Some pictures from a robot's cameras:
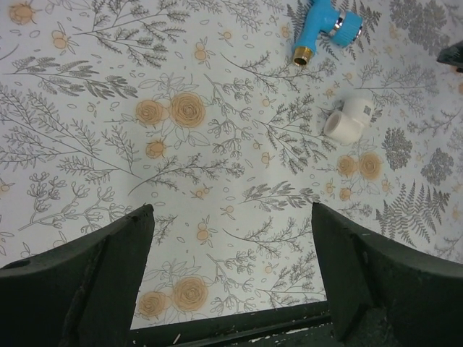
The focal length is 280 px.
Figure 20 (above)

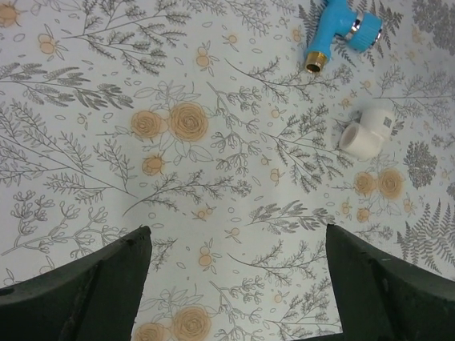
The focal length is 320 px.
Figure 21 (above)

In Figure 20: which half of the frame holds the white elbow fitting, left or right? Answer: right
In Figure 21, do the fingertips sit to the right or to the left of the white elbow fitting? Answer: left
